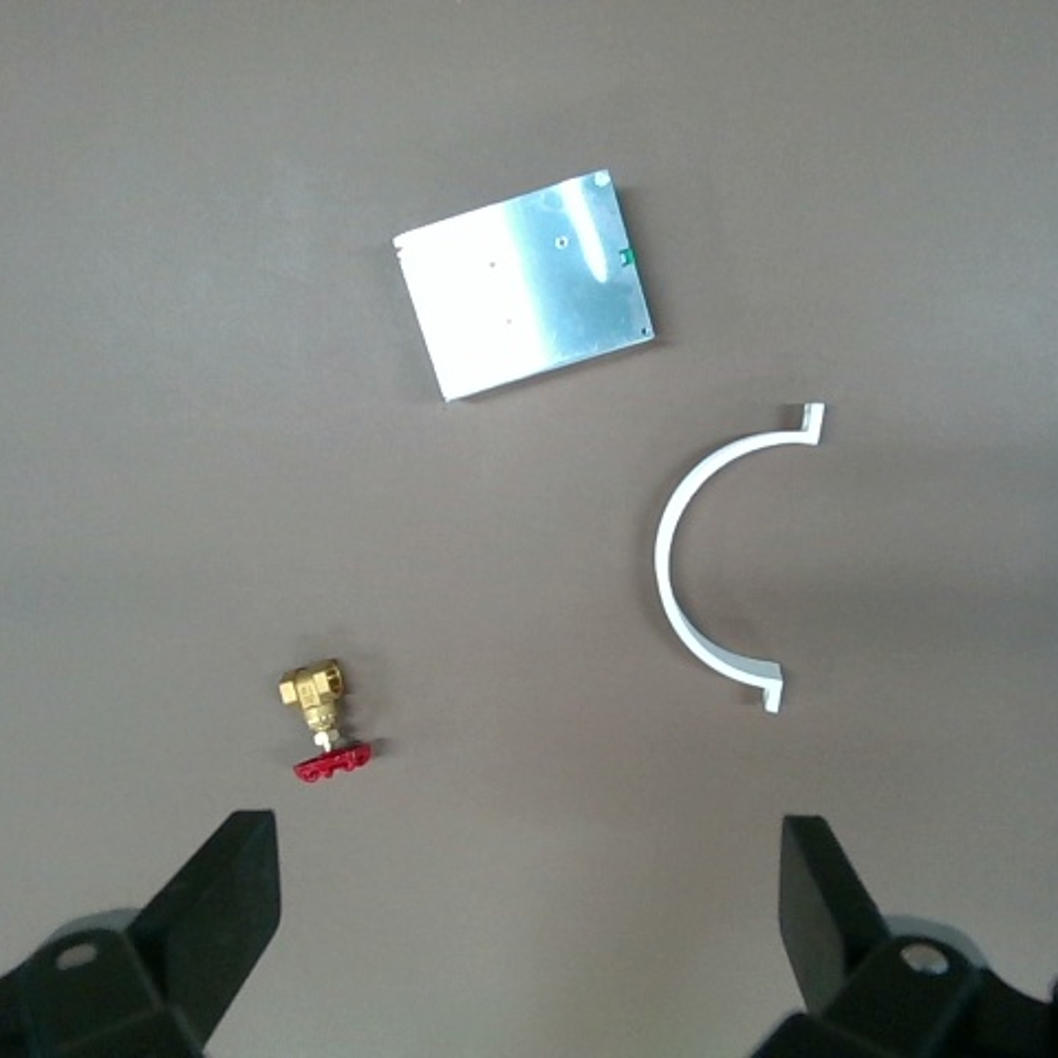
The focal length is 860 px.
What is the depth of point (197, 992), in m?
0.121
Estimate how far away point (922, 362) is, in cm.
53.4
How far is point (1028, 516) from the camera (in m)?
0.551
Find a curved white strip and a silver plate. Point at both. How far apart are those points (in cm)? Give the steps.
Curved white strip: at (759, 673), depth: about 55.3 cm
Silver plate: at (523, 285), depth: about 49.6 cm
Gap in the image plane: about 27.8 cm
Depth gap = 55.3 - 49.6 = 5.7 cm
Distance = sqrt(gap in the image plane^2 + depth gap^2) = sqrt(27.8^2 + 5.7^2) = 28.4 cm
